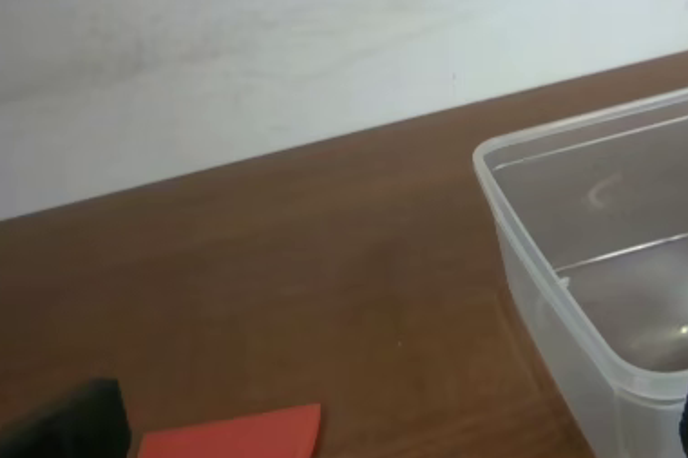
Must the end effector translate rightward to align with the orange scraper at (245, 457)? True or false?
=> false
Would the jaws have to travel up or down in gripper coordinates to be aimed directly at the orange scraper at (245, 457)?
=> The gripper should go down.
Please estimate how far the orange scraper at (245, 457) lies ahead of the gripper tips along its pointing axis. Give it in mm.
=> 133mm in the pointing direction.
